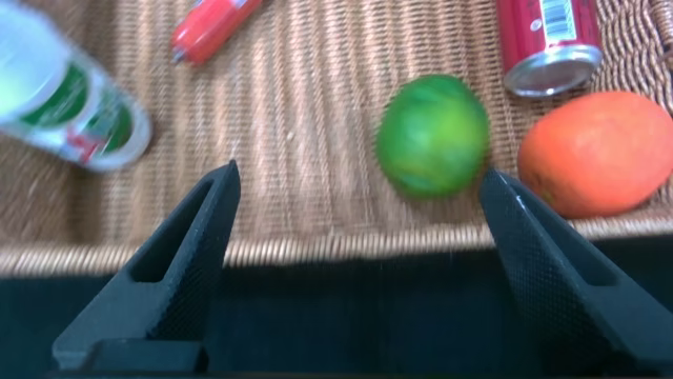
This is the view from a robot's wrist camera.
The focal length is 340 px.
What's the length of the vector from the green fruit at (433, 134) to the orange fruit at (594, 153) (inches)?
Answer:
3.3 inches
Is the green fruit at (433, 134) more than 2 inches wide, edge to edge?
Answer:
Yes
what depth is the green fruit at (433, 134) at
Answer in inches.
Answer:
7.6 inches
